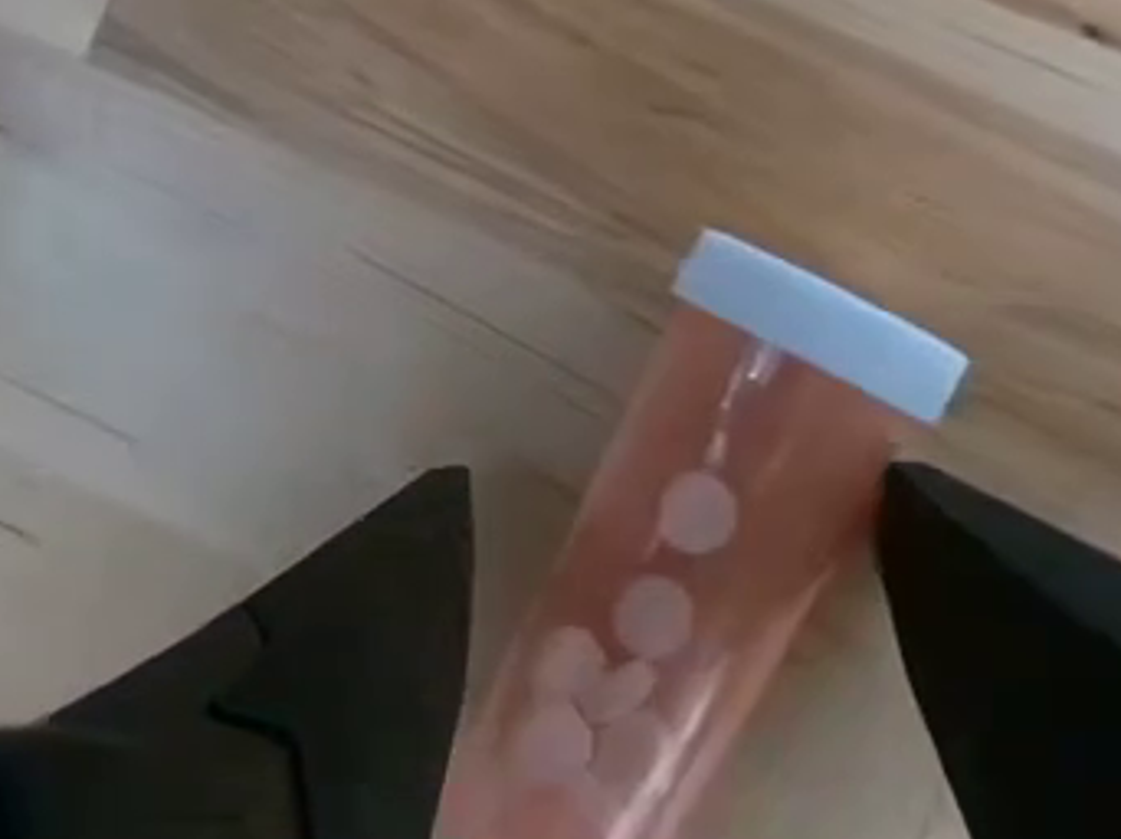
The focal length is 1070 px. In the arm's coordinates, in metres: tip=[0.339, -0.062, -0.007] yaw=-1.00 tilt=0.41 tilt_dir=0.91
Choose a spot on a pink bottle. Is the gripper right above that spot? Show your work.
Pink bottle: pixel (680, 548)
Spot straight below the gripper: (697, 502)
Gap right in the image ≈ -0.002 m
Gap up in the image ≈ -0.005 m
Image right, in the arm's axes = (cos(yaw), sin(yaw)) = (cos(-1.00), sin(-1.00)) = (0.540, -0.841)
Image up, in the arm's axes = (-sin(yaw), cos(yaw)) = (0.841, 0.540)
Move = gap right * image right + gap up * image up = -0.002 * (0.540, -0.841) + (-0.005) * (0.841, 0.540) = (-0.005, -0.001) m
Goal = tip + move = (0.339, -0.062) + (-0.005, -0.001) = (0.334, -0.063) m
Distance to move = sqrt((-0.005)^2 + (-0.001)^2) = 0.005 m
Lined up (within 0.02 m)? 0.005 < 0.02, so yes
